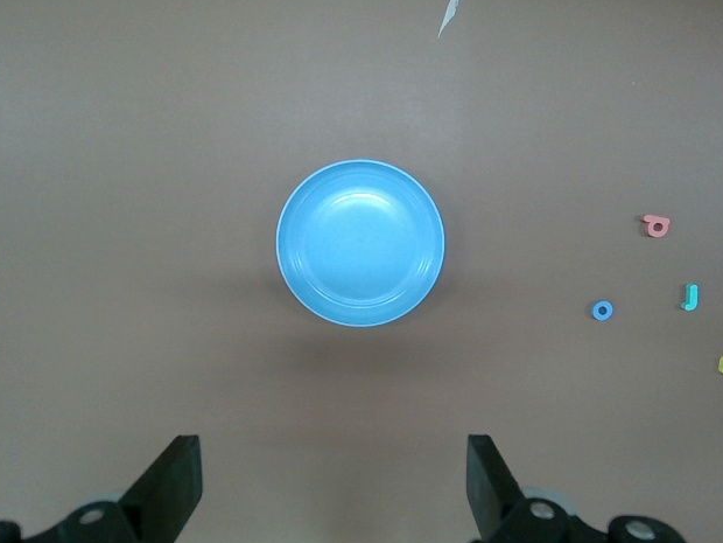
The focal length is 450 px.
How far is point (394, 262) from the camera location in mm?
549

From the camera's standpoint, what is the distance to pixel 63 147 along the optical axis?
1.771 feet

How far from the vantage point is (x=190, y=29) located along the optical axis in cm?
51.5

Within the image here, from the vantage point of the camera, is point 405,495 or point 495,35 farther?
point 405,495

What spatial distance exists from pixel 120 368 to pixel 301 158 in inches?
14.18

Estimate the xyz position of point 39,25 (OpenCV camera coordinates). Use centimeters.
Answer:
(-36.8, -28.1, 51.6)

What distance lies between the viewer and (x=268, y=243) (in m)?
0.556

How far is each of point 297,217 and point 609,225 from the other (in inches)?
14.88

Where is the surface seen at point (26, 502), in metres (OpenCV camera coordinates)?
(-0.465, 0.320, 0.623)

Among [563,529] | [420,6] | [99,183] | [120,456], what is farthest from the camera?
[120,456]

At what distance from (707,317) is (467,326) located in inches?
12.02

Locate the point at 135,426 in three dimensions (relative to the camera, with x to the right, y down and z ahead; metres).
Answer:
(-0.302, 0.208, 0.601)

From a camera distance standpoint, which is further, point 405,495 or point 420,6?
point 405,495

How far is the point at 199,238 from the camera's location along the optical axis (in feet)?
1.826

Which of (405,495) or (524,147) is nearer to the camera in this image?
(524,147)

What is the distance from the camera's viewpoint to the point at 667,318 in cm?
56.6

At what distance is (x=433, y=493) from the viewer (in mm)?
613

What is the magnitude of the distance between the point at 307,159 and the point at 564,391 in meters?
0.442

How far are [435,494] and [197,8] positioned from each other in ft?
2.215

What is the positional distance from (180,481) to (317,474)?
522mm

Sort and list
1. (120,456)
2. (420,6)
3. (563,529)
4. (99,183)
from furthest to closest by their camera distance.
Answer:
1. (120,456)
2. (99,183)
3. (420,6)
4. (563,529)

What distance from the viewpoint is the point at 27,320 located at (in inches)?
22.74

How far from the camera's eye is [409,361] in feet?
1.903
